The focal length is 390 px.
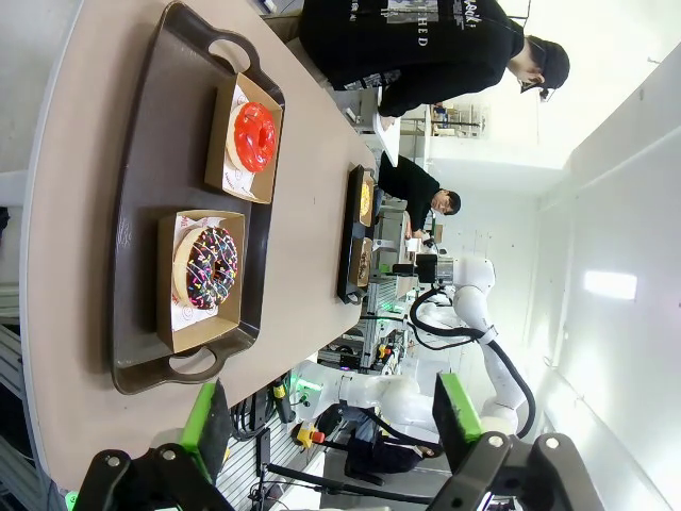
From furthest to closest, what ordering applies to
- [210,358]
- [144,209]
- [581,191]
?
[581,191], [210,358], [144,209]

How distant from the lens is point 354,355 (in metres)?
2.81

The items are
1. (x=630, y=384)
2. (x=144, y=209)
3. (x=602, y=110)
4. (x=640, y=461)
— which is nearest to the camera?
(x=144, y=209)

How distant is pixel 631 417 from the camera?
6.135ft

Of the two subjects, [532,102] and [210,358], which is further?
[532,102]

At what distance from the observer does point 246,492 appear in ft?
3.01

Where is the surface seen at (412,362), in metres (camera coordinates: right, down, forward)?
(0.630, 0.886, 3.222)

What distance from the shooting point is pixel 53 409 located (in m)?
0.25

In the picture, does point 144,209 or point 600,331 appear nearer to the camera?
point 144,209

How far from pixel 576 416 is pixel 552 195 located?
2770 mm

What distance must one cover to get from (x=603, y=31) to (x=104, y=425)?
3873 mm

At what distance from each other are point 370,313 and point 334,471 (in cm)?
205.7

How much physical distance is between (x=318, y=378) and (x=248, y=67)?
0.98 meters

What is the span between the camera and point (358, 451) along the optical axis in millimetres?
3404

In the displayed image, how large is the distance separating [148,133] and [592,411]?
338.7 centimetres

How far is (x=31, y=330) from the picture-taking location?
229 mm

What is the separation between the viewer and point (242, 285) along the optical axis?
547 mm

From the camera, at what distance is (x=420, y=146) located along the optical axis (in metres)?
4.27

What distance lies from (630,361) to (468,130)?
356.6 centimetres

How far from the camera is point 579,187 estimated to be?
3453 mm

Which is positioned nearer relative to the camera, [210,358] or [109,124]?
[109,124]

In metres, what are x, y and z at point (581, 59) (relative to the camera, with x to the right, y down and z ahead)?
(2.305, -1.915, 2.799)

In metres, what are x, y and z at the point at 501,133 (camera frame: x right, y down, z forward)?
(2.117, -1.652, 4.549)
